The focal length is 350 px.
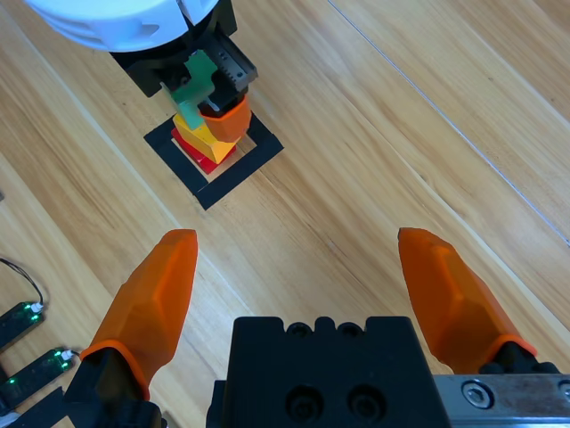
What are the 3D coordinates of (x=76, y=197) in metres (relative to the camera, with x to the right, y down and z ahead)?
(-0.207, -0.024, 0.343)

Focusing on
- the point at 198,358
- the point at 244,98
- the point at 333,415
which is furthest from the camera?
the point at 198,358

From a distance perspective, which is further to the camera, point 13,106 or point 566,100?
point 566,100

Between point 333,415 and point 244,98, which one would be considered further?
point 244,98

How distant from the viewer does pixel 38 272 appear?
329 mm

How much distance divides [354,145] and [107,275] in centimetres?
27.6

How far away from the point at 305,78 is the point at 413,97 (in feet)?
0.390

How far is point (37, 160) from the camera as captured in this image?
1.143 ft

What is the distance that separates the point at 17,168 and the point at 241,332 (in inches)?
15.00

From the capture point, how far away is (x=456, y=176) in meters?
0.361

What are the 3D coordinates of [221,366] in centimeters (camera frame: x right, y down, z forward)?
(-5.9, 13.3, 32.1)

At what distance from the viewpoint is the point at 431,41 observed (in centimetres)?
38.7

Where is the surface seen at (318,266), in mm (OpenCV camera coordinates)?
(33, 43, 340)

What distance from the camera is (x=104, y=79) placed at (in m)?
0.366

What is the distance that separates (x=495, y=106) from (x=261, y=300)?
0.324 meters

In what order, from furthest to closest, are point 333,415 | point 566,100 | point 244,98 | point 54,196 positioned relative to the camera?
point 566,100, point 54,196, point 244,98, point 333,415

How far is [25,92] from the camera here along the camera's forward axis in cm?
36.0

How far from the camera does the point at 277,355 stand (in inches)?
2.86

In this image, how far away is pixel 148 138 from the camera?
356 mm

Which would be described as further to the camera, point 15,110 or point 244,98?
point 15,110

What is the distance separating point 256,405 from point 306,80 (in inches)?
14.26

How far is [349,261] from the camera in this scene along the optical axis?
0.342 metres

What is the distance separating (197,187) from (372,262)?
0.189 metres
